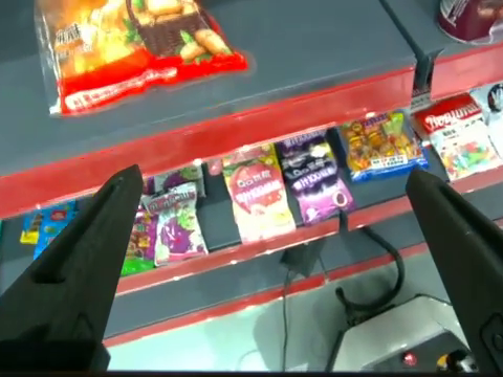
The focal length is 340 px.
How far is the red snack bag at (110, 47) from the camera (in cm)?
30.4
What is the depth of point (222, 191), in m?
0.720
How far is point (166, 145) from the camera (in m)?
0.309
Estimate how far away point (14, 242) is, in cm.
70.6
